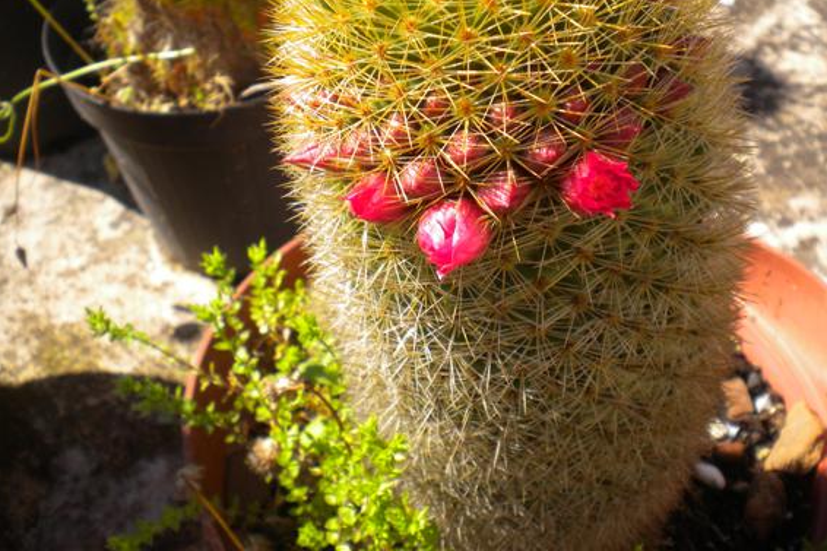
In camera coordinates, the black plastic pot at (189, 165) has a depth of 0.509 m.
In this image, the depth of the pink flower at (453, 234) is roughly 0.310 m.
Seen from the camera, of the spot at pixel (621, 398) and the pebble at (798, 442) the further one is the pebble at (798, 442).
